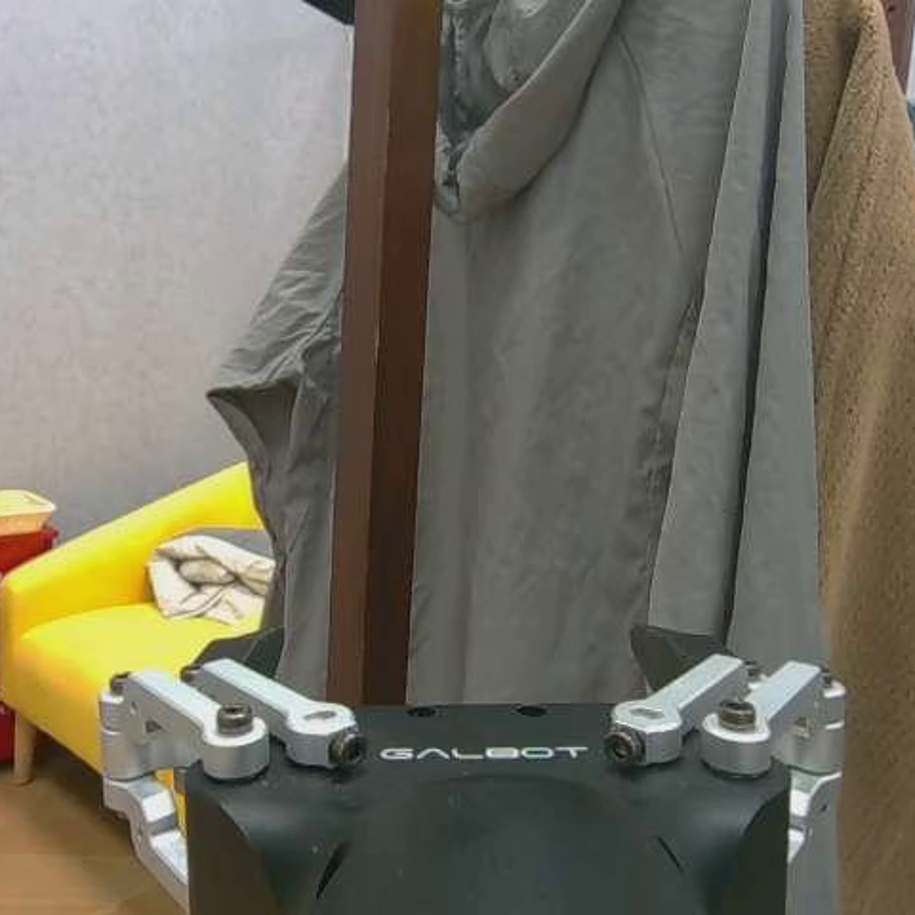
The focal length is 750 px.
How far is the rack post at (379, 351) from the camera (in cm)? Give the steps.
True size ≈ 5.1 cm
Endpoints: (340, 350), (424, 354)
Apparent size = √((424 − 340)² + (354 − 350)²) = 84 px
Distance = focal length × true size / apparent size = 750 × 5.1 / 84 = 45.5 cm
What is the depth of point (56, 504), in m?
2.009
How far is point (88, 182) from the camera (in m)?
1.979
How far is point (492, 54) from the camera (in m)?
0.434
